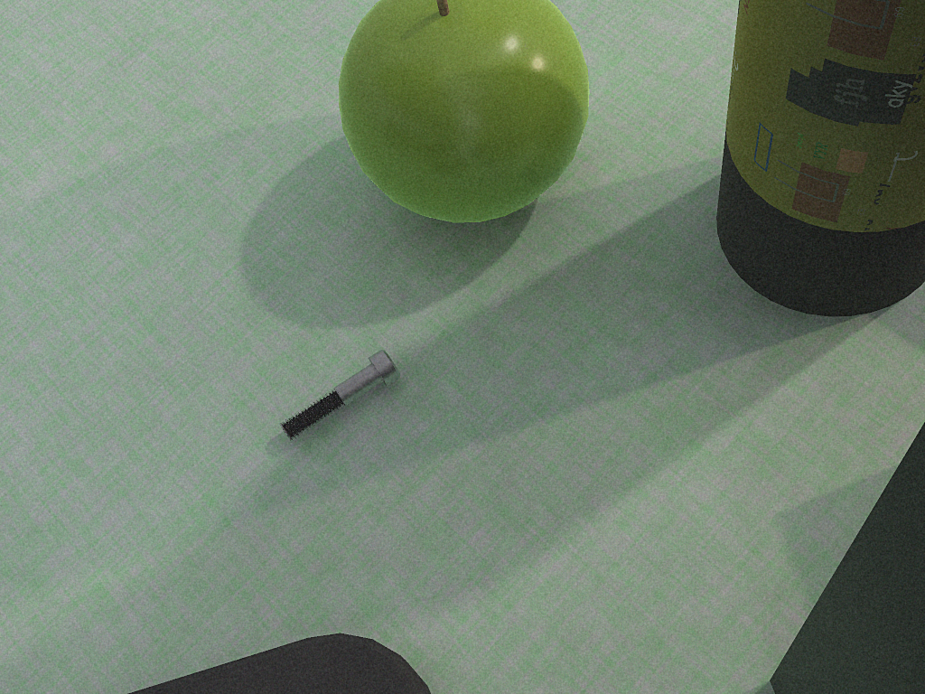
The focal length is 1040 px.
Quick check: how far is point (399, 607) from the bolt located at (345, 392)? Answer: around 5.8 centimetres
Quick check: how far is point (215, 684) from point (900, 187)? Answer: around 19.0 centimetres
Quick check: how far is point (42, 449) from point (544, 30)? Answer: around 17.8 centimetres
